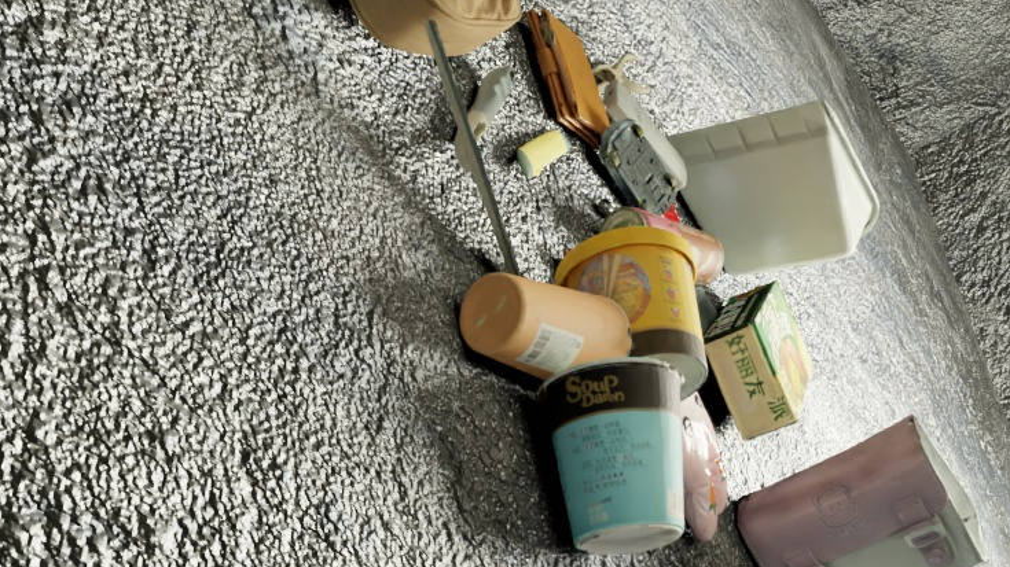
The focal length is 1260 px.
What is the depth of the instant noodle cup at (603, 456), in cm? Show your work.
Edges: (615, 359), (615, 554)
Physical size across the line of sight ≈ 14.1 cm
Apparent size = 554 - 359 = 195 px
Depth = focal length · physical size / apparent size = 1260 · 14.1 / 195 = 91.1 cm
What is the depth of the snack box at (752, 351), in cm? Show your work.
Edges: (733, 296), (785, 426)
Physical size across the line of sight ≈ 15.0 cm
Apparent size = √((785 - 733)² + (426 - 296)²) = 140 px
Depth = focal length · physical size / apparent size = 1260 · 15.0 / 140 = 135.0 cm
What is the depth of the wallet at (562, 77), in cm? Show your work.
Edges: (545, 10), (591, 146)
Physical size across the line of sight ≈ 14.7 cm
Apparent size = √((591 - 545)² + (146 - 10)²) = 144 px
Depth = focal length · physical size / apparent size = 1260 · 14.7 / 144 = 128.6 cm
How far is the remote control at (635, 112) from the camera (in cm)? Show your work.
Edges: (603, 83), (685, 187)
Physical size across the line of sight ≈ 14.5 cm
Apparent size = √((685 - 603)² + (187 - 83)²) = 132 px
Depth = focal length · physical size / apparent size = 1260 · 14.5 / 132 = 138.4 cm
